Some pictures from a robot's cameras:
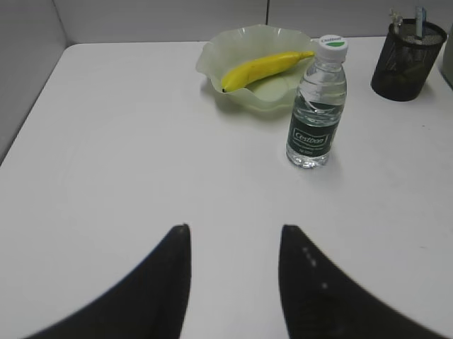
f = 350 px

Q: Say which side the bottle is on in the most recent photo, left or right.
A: right
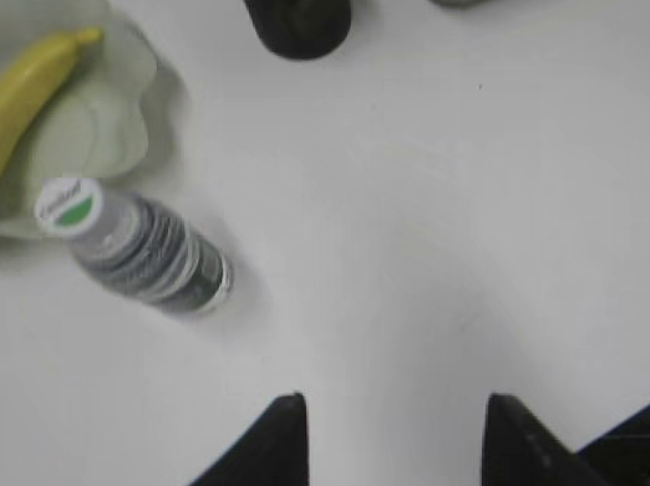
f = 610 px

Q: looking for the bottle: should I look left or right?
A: left
